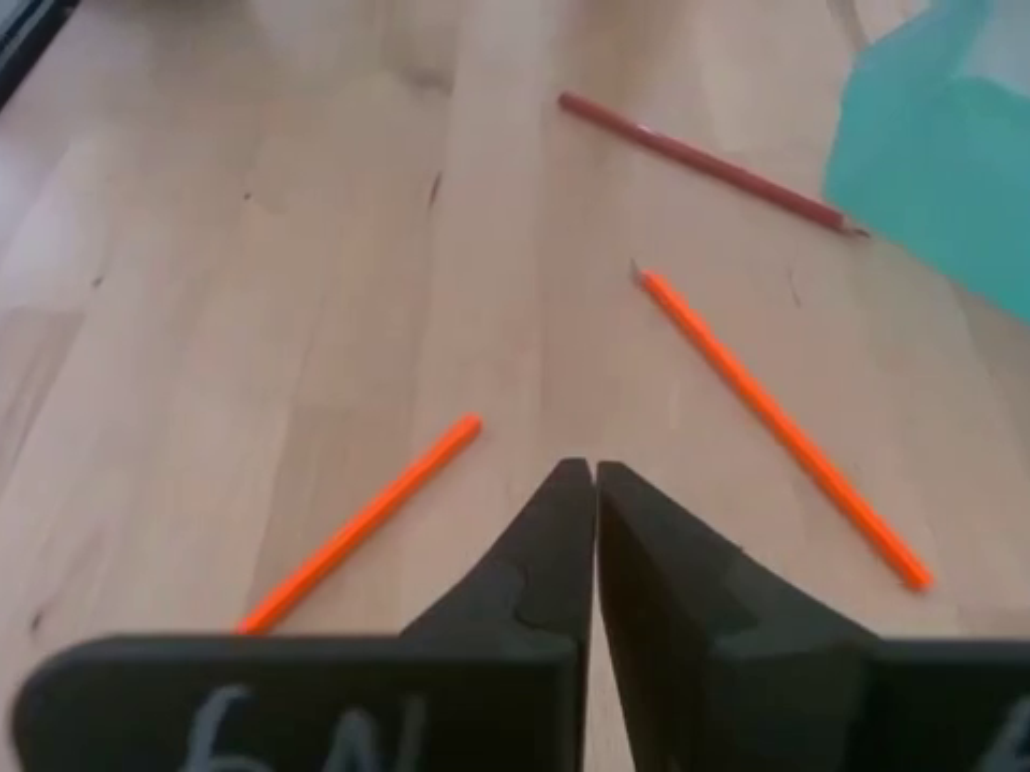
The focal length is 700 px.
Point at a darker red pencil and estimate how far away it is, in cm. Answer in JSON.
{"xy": [584, 108], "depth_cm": 37.8}
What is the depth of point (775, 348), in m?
0.293
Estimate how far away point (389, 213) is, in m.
0.331
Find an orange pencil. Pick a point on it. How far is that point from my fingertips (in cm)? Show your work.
Where the fingertips would meet: pixel (602, 503), depth: about 10.9 cm
Orange pencil: pixel (880, 535), depth: about 24.0 cm
Ahead = object depth - fingertip depth = 24.0 - 10.9 = 13.1 cm
Right of the fingertips: about 11.0 cm
Down from the fingertips: about 3.4 cm
Straight-line distance = sqrt(ahead^2 + right^2 + down^2) = sqrt(13.1^2 + 11.0^2 + 3.4^2) = 17.4 cm
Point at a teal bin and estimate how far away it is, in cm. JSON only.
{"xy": [1028, 149], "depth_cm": 26.5}
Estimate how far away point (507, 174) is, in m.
0.350
